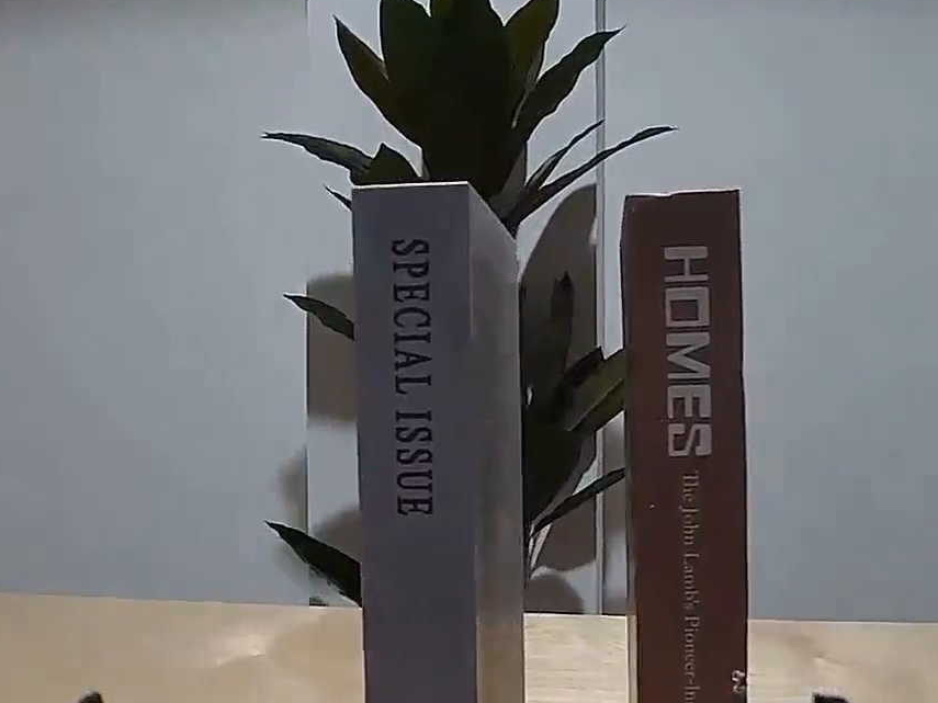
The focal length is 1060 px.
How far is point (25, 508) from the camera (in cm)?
211.6
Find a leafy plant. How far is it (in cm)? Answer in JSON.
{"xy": [459, 76], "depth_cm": 144.0}
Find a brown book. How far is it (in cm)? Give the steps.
Pixel: (682, 302)
Edge pixels: (629, 559), (746, 556)
Apparent span = √((746 - 629)² + (559 - 556)²) = 117 px
True span ≈ 4.2 cm
Distance from the camera = focal length × true span / apparent span = 1060 × 4.2 / 117 = 38.1 cm
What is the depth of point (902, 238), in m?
1.830
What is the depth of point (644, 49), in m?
1.887
